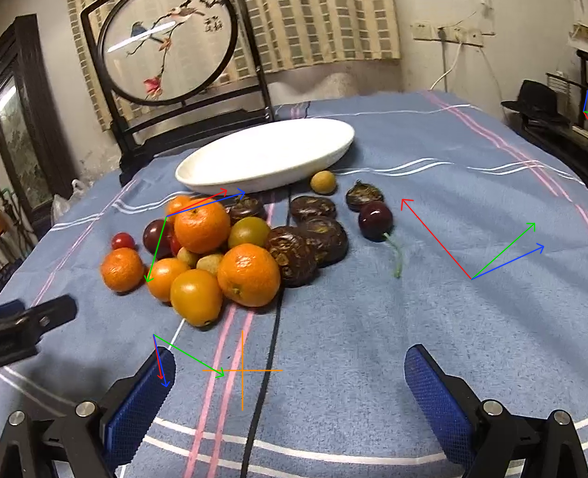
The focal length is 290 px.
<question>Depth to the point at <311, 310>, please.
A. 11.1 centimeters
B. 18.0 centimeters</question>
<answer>B</answer>
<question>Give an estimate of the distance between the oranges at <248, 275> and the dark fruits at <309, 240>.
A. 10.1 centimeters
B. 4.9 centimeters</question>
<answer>B</answer>
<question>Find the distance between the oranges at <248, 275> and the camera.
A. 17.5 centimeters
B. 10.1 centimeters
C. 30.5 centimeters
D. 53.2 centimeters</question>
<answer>A</answer>
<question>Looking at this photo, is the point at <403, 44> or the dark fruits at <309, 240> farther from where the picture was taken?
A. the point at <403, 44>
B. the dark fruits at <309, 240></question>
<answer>A</answer>
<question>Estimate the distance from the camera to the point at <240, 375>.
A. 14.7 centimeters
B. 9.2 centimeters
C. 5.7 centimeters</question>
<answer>A</answer>
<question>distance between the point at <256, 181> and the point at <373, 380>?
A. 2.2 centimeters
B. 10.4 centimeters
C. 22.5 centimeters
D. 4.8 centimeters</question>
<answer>C</answer>
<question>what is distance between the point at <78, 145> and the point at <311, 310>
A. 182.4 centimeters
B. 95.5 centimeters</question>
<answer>A</answer>
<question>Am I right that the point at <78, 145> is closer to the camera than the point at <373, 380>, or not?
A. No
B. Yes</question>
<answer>A</answer>
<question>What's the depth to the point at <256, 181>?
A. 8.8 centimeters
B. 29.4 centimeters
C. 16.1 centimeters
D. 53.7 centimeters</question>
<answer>B</answer>
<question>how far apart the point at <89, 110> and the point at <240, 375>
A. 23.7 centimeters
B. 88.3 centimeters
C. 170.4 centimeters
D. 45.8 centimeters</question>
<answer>C</answer>
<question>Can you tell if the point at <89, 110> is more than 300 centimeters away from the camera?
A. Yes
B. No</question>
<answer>B</answer>
